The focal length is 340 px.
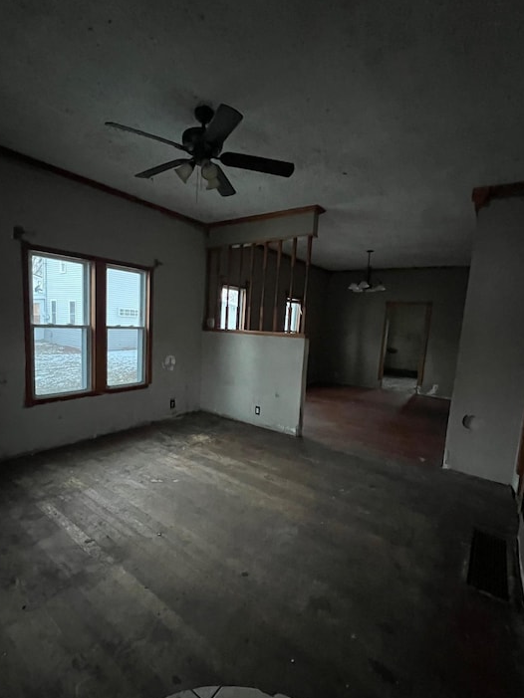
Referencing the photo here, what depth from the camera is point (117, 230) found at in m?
3.89

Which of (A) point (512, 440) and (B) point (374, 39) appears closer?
(B) point (374, 39)

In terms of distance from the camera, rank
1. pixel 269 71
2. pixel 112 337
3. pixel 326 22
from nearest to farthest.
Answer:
pixel 326 22, pixel 269 71, pixel 112 337

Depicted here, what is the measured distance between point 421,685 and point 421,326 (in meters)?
10.8

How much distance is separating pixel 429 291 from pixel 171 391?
6054 millimetres

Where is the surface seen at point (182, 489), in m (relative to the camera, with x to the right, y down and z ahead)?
(-0.69, 1.21, 2.79)

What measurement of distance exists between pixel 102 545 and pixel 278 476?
1.64 metres

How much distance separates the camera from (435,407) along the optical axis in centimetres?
651

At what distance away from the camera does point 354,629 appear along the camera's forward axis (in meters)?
1.58

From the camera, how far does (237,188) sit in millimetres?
3649

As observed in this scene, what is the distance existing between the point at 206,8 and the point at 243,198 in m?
2.34

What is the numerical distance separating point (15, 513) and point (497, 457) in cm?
424

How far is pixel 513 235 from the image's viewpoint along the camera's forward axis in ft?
11.0

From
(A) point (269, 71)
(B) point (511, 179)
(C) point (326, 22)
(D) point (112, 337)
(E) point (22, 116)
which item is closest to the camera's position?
(C) point (326, 22)

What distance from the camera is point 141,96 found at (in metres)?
2.19

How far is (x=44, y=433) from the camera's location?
336 cm

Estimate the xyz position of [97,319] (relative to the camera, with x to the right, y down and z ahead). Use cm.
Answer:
(-190, -33, 374)

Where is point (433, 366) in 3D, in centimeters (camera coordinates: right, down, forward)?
(375, 42, 767)

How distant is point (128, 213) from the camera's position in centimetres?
399

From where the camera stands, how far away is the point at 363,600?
176 cm

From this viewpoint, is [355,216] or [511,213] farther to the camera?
[355,216]

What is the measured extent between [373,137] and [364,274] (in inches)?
235
